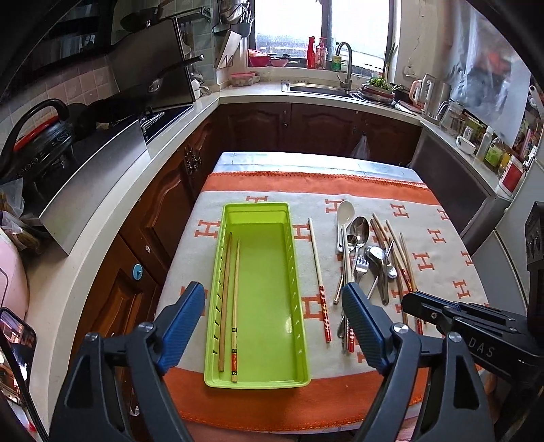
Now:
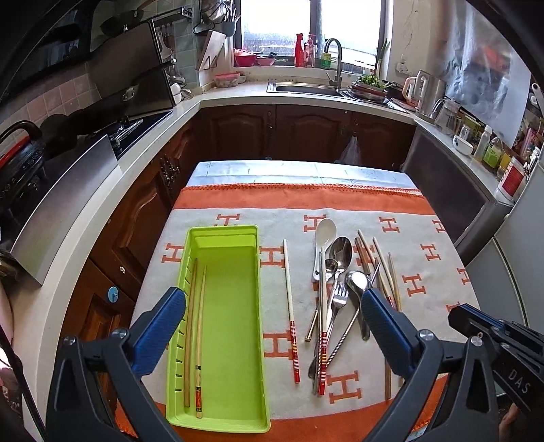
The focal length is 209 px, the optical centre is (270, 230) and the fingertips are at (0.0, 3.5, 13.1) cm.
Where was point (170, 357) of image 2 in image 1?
[209, 319]
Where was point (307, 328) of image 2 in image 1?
[334, 292]
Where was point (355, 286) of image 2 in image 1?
[374, 257]
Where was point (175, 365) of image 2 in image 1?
[214, 327]
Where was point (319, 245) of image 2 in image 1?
[340, 223]
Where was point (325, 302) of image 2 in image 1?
[349, 270]
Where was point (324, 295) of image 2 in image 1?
[348, 265]
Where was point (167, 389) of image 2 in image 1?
[206, 351]
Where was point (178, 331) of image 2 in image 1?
[217, 294]
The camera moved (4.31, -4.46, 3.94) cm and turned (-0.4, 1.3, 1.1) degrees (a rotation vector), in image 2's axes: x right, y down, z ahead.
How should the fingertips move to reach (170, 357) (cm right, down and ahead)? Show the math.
In image 1: (209, 319)
Lens distortion: too large to triangulate
Depth by eye: about 19.5 cm
Right of the camera: about -12.0 cm
Down from the camera: about 15.1 cm
Offset = (right, down, depth) - fingertips = (-12.0, 15.1, 19.5) - (0.0, 3.5, 13.1) = (-12.0, 11.6, 6.4) cm
Is that point where the fingertips would close? no
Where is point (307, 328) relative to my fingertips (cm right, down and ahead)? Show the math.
In image 1: (334, 292)
Lens distortion: too large to triangulate
Depth by eye: about 27.1 cm
Right of the camera: about 5.1 cm
Down from the camera: about 13.9 cm
Offset = (right, down, depth) - fingertips = (5.1, 13.9, 27.1) - (0.0, 3.5, 13.1) = (5.1, 10.4, 14.0) cm
Is that point where the fingertips would close? no
